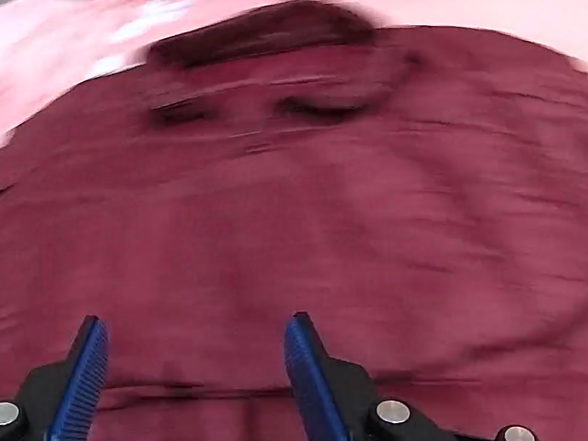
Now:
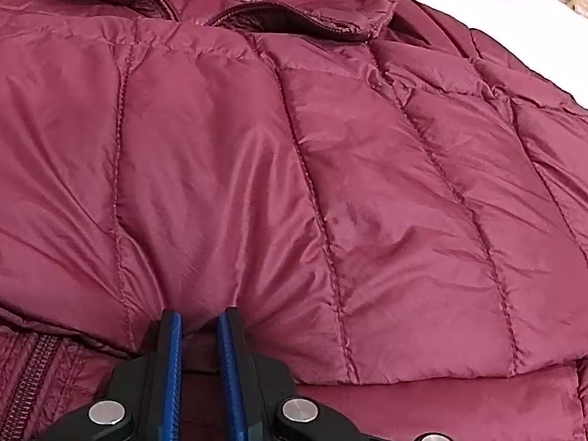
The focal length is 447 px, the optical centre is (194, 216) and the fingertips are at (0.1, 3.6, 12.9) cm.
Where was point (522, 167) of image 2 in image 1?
[527, 164]
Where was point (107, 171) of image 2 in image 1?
[216, 280]
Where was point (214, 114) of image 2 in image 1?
[283, 217]
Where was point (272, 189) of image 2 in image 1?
[334, 263]
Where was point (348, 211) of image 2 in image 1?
[390, 263]
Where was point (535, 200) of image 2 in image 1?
[540, 191]
